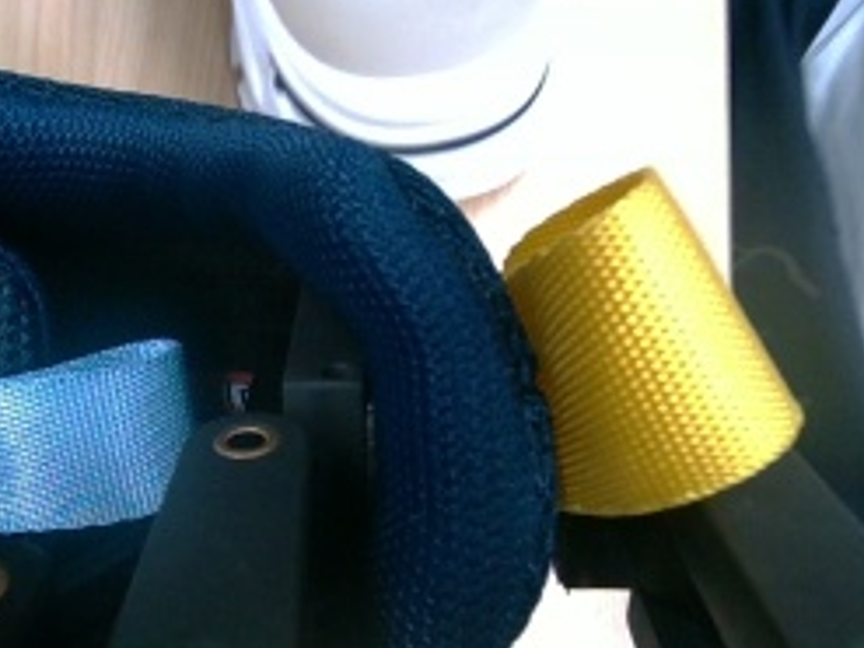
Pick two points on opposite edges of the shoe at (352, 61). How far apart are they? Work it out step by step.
Real size ~ 7.9 cm
Edges: (236, 61), (547, 61)
Size in the image = 547 - 236 = 311 px
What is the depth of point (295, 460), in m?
0.074
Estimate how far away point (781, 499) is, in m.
0.067
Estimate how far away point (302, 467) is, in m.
0.073
